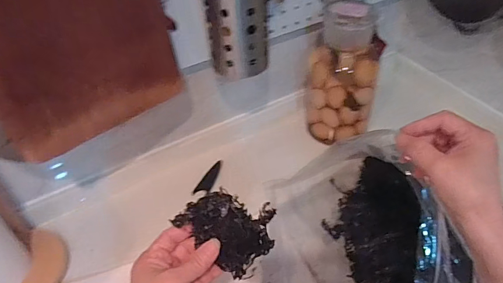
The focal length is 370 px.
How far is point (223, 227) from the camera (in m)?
0.35
